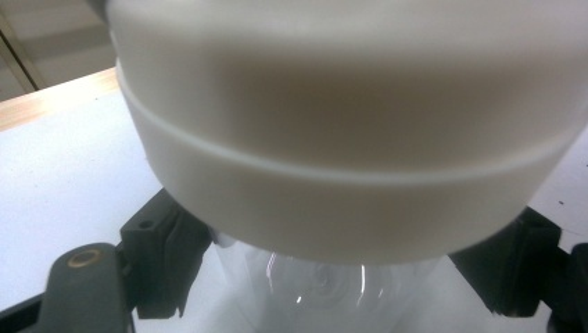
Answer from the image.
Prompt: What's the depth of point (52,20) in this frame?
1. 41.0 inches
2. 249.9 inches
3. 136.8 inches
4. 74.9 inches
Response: 1

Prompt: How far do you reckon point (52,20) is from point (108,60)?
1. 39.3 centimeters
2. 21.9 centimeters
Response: 2

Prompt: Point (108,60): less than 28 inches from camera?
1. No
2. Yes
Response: 1

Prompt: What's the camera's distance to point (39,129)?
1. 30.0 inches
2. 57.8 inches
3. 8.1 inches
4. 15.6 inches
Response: 3

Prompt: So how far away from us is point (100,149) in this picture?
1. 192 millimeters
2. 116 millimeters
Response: 1

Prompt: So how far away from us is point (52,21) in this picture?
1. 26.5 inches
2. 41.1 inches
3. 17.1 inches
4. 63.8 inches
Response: 2

